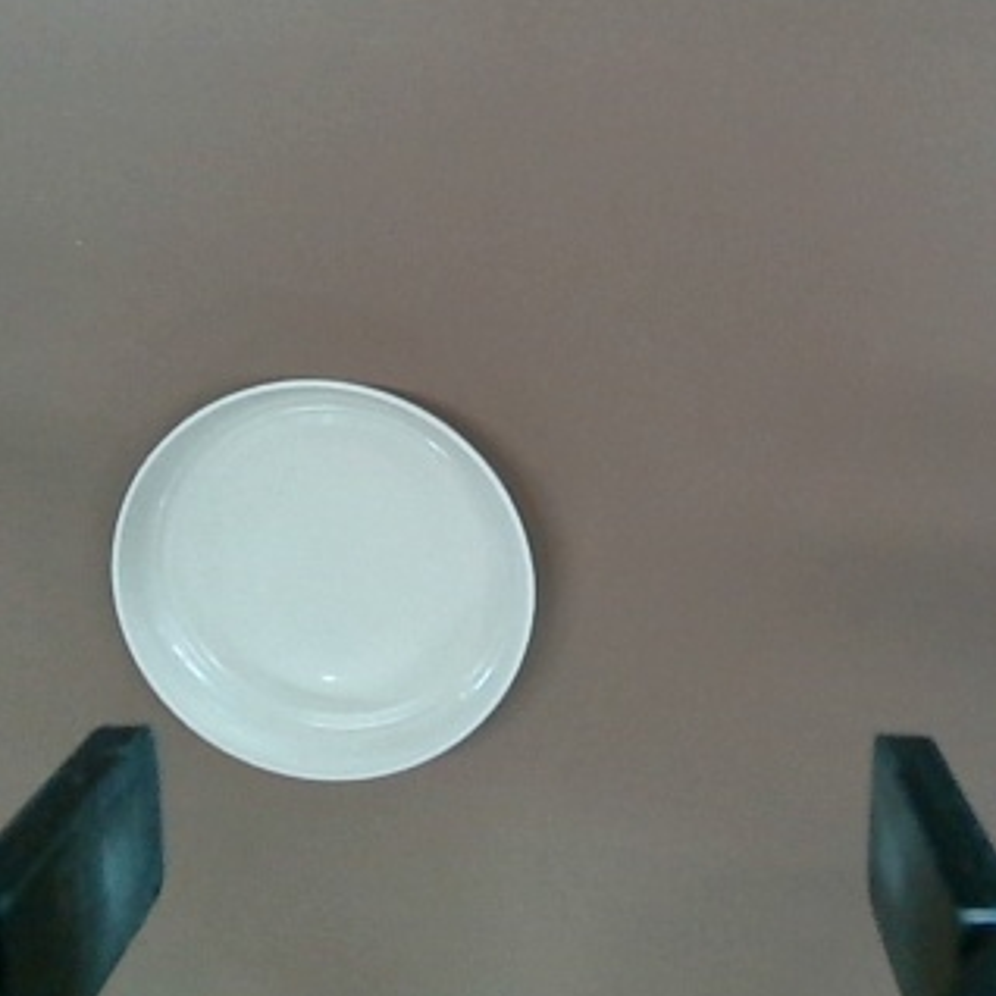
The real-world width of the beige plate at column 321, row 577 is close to 19.9 centimeters.
